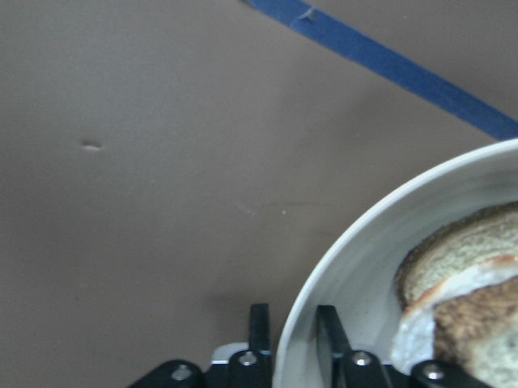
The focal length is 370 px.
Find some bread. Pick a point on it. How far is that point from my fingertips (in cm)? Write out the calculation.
Where the fingertips would meet: pixel (290, 329), depth ≈ 16.0 cm
Bread: pixel (484, 234), depth ≈ 15.6 cm
Ahead = object depth - fingertip depth = 15.6 - 16.0 = -0.4 cm
Right of the fingertips ≈ 8.1 cm
Down from the fingertips ≈ -4.1 cm
Straight-line distance = √(ahead² + right² + down²) = √((-0.4)² + 8.1² + (-4.1)²) = 9.1 cm
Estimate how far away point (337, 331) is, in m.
0.133
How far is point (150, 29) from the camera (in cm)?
13.2
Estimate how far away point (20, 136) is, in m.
0.135
